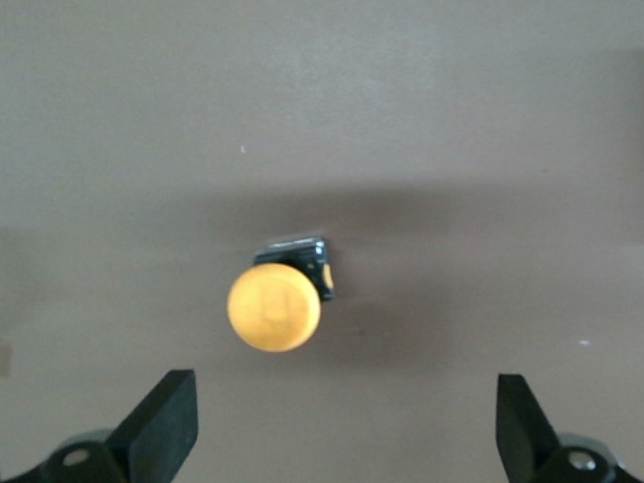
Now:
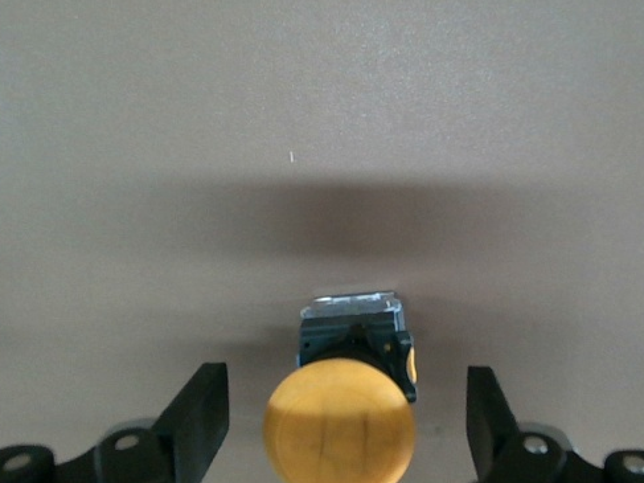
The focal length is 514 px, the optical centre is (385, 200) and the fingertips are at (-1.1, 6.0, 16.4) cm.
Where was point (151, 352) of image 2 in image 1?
[157, 292]
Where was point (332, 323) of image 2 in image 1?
[275, 255]
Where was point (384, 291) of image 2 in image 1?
[314, 237]
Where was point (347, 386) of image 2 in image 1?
[274, 277]
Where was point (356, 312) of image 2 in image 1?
[292, 248]
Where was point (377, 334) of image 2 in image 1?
[302, 258]
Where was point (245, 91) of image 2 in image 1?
[207, 107]
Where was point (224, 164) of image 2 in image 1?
[196, 158]
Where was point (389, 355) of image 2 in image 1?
[311, 271]
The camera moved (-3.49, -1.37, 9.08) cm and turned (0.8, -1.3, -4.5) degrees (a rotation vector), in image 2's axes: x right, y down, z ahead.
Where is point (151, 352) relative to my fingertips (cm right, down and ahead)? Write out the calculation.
In image 1: (157, 292)
Lens distortion: small
Without the rotation = (157, 292) rotated by (-0.8, 1.3, 4.5) degrees = (164, 281)
Parallax in y = 281 - 352 = -71 px
Pixels from centre = 281 - 200 = 81 px
Depth = (focal length * move down - pixels from centre * move ahead) / parallax = (514 * (-1.37) - 81 * 9.08) / (-71) = (-704.18 - 735.48) / (-71) = -1439.66 / (-71) = 20.3 cm
Right of the camera = (x - centre x) * depth / focal length = (151 - 385) * 20.3 / 514 = -9.2 cm
Down from the camera = (y - centre y) * depth / focal length = (352 - 200) * 20.3 / 514 = 6.0 cm
Offset = (right, down, depth) - fingertips = (-9.2, 6.0, 20.3) - (-1.1, 6.0, 16.4) = (-8.1, 0.0, 3.9) cm
Between the fingers? no
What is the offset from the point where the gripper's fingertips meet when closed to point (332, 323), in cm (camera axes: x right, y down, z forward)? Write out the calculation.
In image 1: (275, 255)
Lens distortion: small
Without the rotation = (275, 255) rotated by (-0.8, 1.3, 4.5) degrees = (283, 254)
Parallax in y = 254 - 323 = -69 px
Pixels from centre = 254 - 200 = 54 px
Depth = (focal length * move down - pixels from centre * move ahead) / parallax = (514 * (-1.37) - 54 * 9.08) / (-69) = (-704.18 - 490.32) / (-69) = -1194.5 / (-69) = 17.3 cm
Right of the camera = (x - centre x) * depth / focal length = (332 - 385) * 17.3 / 514 = -1.8 cm
Down from the camera = (y - centre y) * depth / focal length = (323 - 200) * 17.3 / 514 = 4.1 cm
Offset = (right, down, depth) - fingertips = (-1.8, 4.1, 17.3) - (-1.1, 6.0, 16.4) = (-0.7, -1.9, 0.9) cm
Between the fingers? maybe
